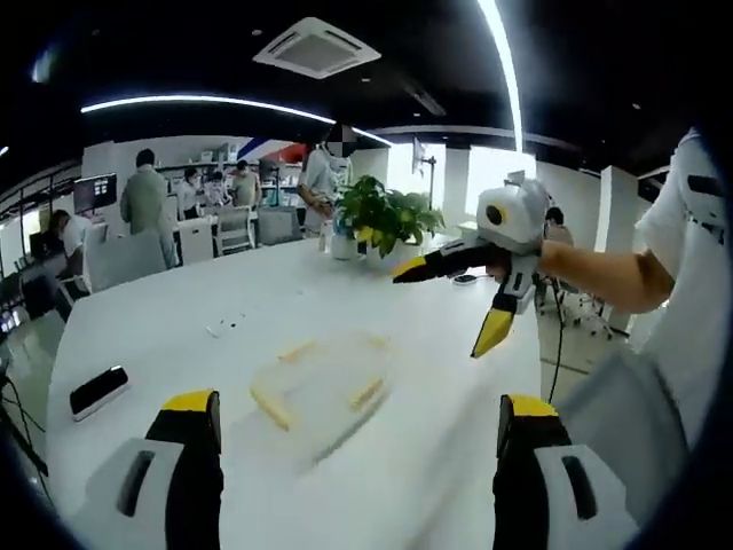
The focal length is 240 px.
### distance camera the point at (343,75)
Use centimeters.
Seen from the camera, the point at (343,75) lies at a depth of 281.0 cm.

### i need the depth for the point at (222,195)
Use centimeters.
The point at (222,195) lies at roughly 435.5 cm from the camera.

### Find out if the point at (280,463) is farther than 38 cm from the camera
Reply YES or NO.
NO

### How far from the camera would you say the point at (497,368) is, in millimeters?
The range from the camera to the point at (497,368) is 382 mm.

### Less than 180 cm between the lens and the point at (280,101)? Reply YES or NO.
NO

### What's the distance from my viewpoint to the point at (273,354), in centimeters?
The camera is separated from the point at (273,354) by 39.6 cm.

